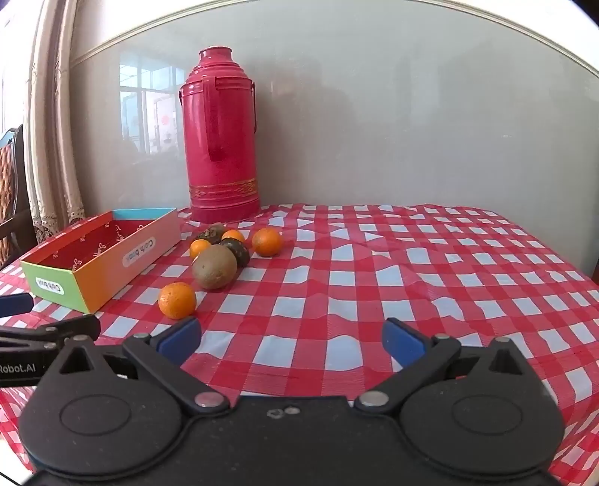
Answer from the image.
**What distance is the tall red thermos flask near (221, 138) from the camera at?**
45.5 cm.

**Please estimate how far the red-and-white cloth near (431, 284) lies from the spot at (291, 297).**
16.0 cm.

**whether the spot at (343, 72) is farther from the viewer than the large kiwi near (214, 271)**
Yes.

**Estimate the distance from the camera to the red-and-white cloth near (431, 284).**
28.9 cm.

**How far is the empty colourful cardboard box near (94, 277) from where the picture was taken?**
25.7 cm.

